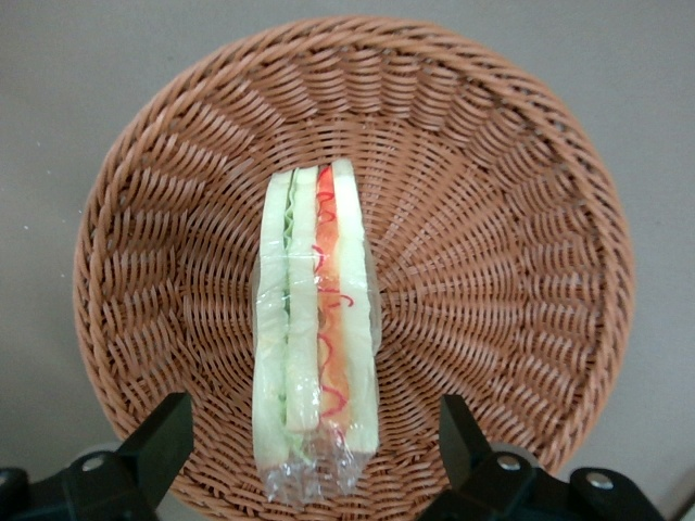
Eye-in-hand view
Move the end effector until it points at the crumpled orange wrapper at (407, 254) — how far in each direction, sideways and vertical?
Not in this picture.

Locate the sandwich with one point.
(315, 338)

